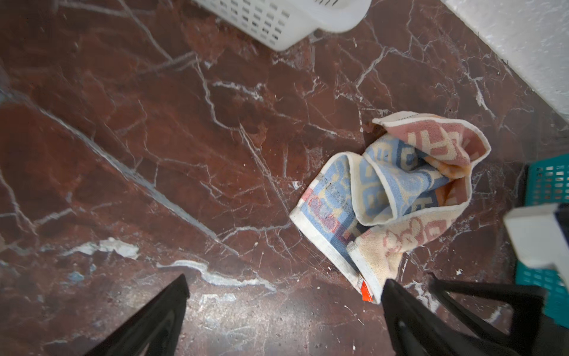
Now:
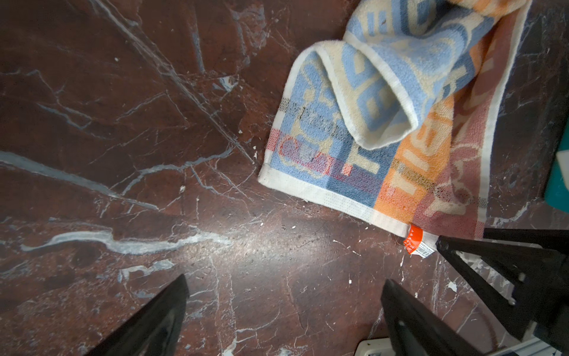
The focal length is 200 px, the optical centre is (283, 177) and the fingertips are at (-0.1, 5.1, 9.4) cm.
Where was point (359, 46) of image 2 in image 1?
[370, 162]
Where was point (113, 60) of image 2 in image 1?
[242, 165]
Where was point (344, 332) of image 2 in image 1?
out of view
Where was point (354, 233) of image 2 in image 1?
[360, 302]
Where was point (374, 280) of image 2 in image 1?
[373, 352]
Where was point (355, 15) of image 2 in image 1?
[371, 146]
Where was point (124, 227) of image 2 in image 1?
[215, 263]
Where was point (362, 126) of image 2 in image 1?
[362, 209]
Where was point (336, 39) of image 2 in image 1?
[359, 154]
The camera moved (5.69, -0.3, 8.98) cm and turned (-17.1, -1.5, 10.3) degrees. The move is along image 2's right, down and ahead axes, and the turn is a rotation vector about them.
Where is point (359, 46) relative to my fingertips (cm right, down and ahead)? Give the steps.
Same point in image 1: (370, 162)
Lens distortion: small, but non-square pixels can throw off triangulation
Depth by eye ≈ 14.5 cm
Right of the camera ≈ 5.5 cm
Down from the camera ≈ -8.9 cm
From the fingertips = (right, down, depth) - fingertips = (5.5, -8.9, 14.5) - (-0.1, 5.1, 9.4) = (5.6, -14.0, 5.1) cm
Between the fingers? no
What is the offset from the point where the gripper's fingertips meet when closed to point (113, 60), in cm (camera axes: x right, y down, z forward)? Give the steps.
Same point in image 1: (242, 165)
Lens distortion: small
Without the rotation = (242, 165) rotated by (17.1, 1.5, -10.3) degrees = (238, 110)
Shift in x = 238 - 113 = 125 px
Pixels from centre = 238 - 283 = -45 px
Depth = (focal length × move right - pixels from centre × move ahead) / shift = (200 × 5.69 - (-45) × 8.98) / 125 = (1138 - (-404.1)) / 125 = 1542.1 / 125 = 12.3 cm
Right of the camera ≈ -10.5 cm
Down from the camera ≈ -6.7 cm
From the fingertips = (right, down, depth) - fingertips = (-10.5, -6.7, 12.3) - (-0.1, 5.1, 9.4) = (-10.4, -11.8, 2.9) cm
Between the fingers? no
